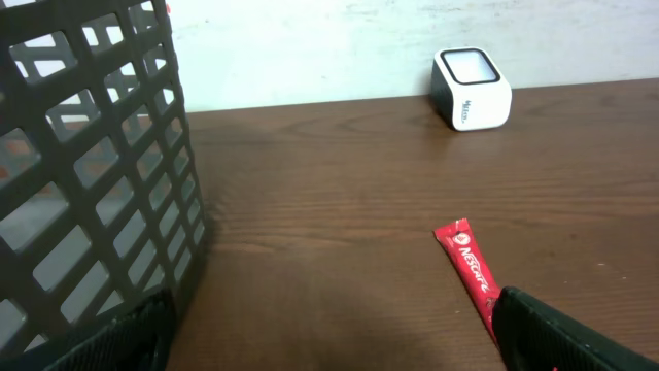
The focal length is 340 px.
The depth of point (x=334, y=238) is 33 centimeters.
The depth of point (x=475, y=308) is 27 centimeters.
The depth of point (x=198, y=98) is 57 centimeters.
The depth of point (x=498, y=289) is 28 centimeters.
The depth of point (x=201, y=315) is 27 centimeters.
